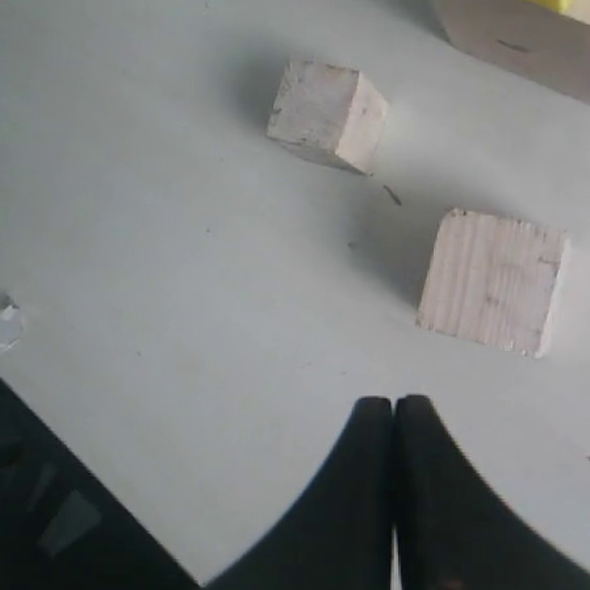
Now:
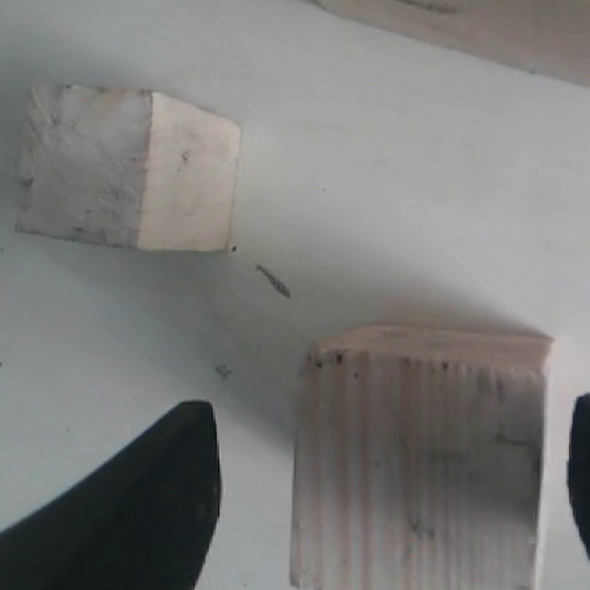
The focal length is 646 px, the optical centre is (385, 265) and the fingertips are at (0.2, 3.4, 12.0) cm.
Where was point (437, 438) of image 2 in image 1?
[508, 257]
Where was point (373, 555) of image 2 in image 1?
[464, 311]
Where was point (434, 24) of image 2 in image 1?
[514, 58]
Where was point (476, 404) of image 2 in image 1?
[531, 242]
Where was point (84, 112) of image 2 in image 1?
[318, 77]
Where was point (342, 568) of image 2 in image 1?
[446, 317]
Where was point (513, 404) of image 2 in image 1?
[549, 244]
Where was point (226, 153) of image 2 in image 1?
[380, 116]
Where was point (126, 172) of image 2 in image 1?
[337, 111]
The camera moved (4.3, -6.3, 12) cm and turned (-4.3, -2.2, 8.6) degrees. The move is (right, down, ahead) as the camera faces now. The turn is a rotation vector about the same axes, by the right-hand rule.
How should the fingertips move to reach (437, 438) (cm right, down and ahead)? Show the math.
In image 1: (508, 257)
Lens distortion: small
With the camera's turn undone = (508, 257) rotated by (4.3, 2.2, -8.6) degrees = (528, 188)
Disparity in y = 188 - 438 = -250 px
Pixels from centre = 188 - 265 = -77 px
Depth = (focal length * move down - pixels from centre * move ahead) / disparity = (646 * (-6.3) - (-77) * 12) / (-250) = (-4069.8 - (-924)) / (-250) = -3145.8 / (-250) = 12.6 cm
Right of the camera = (x - centre x) * depth / focal length = (437 - 385) * 12.6 / 646 = 1.0 cm
Down from the camera = (y - centre y) * depth / focal length = (438 - 265) * 12.6 / 646 = 3.4 cm
From the fingertips = (right, down, depth) - fingertips = (1.0, 3.4, 12.6) - (0.2, 3.4, 12.0) = (0.8, 0.0, 0.6) cm
If I closed now, would that point be between the fingertips? maybe
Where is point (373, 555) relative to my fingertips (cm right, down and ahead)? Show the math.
In image 1: (464, 311)
Lens distortion: small
With the camera's turn undone = (464, 311) rotated by (4.3, 2.2, -8.6) degrees = (491, 249)
Disparity in y = 249 - 555 = -306 px
Pixels from centre = 249 - 265 = -16 px
Depth = (focal length * move down - pixels from centre * move ahead) / disparity = (646 * (-6.3) - (-16) * 12) / (-306) = (-4069.8 - (-192)) / (-306) = -3877.8 / (-306) = 12.7 cm
Right of the camera = (x - centre x) * depth / focal length = (373 - 385) * 12.7 / 646 = -0.2 cm
Down from the camera = (y - centre y) * depth / focal length = (555 - 265) * 12.7 / 646 = 5.7 cm
From the fingertips = (right, down, depth) - fingertips = (-0.2, 5.7, 12.7) - (0.2, 3.4, 12.0) = (-0.4, 2.3, 0.7) cm
If I closed now, would that point be between the fingertips? no
